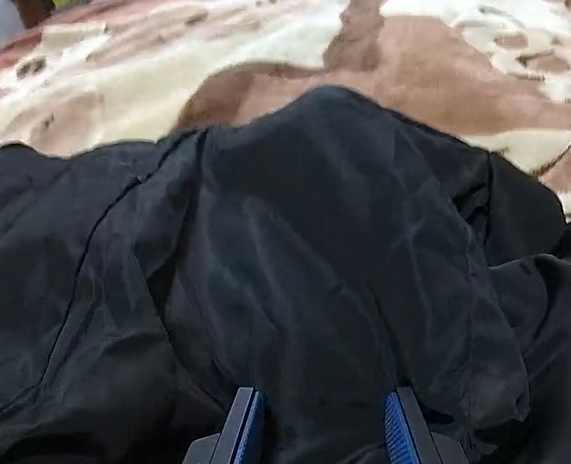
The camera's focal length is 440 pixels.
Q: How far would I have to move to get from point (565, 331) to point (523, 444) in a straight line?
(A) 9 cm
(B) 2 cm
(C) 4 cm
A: (C)
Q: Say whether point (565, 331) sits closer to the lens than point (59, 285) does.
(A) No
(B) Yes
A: (B)
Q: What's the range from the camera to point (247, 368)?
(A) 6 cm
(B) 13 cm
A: (B)
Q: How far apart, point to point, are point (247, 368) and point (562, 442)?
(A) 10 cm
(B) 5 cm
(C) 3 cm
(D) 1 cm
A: (A)
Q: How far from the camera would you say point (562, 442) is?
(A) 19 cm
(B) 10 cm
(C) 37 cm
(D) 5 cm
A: (B)
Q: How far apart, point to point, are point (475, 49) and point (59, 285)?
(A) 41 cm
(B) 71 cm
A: (A)
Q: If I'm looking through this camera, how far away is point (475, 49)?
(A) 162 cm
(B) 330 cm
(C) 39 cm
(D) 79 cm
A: (C)
